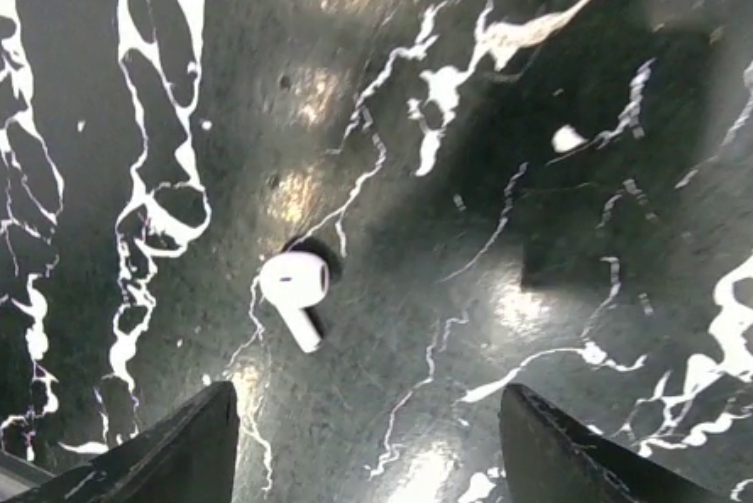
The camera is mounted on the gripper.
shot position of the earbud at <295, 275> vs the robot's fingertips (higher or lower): higher
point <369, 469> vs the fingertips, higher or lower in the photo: lower
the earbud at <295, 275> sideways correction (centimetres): left 1.9
